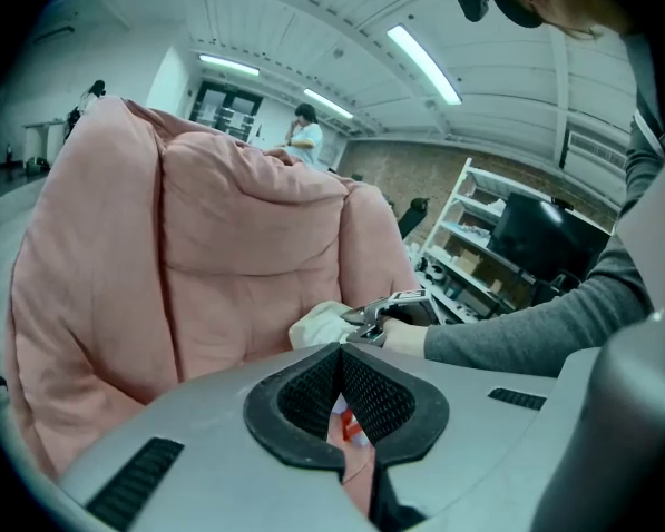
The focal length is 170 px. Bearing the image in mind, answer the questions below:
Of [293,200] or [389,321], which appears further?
[293,200]

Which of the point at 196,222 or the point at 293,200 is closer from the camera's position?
the point at 196,222

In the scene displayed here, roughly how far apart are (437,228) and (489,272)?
0.897 metres

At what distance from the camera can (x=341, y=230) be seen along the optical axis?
0.401m

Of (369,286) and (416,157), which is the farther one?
(416,157)

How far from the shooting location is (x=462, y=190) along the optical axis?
217.1 cm

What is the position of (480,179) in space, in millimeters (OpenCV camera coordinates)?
(2008, -1168, 1673)

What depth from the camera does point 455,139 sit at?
2.206 m

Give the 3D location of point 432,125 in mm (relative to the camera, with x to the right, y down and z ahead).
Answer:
(2023, -2860, 2478)

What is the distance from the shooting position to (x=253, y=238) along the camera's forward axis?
24.6 cm

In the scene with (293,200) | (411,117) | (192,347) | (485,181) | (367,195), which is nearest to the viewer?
(192,347)

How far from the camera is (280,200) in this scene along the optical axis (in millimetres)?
262

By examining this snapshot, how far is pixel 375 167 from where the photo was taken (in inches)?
154.94

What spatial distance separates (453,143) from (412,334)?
366.7 centimetres

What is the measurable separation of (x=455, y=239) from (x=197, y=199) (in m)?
2.976

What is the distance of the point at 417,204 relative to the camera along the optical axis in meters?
1.788

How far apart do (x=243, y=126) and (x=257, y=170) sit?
19.003ft

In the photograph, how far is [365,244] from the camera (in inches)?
15.18

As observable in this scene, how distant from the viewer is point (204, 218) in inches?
7.31

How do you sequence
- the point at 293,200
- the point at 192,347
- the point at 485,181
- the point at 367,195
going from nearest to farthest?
the point at 192,347 → the point at 293,200 → the point at 367,195 → the point at 485,181

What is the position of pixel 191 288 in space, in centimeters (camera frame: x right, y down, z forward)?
(-18.9, 3.1, 18.7)

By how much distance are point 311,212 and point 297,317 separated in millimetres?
207

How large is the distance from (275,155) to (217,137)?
0.366 ft
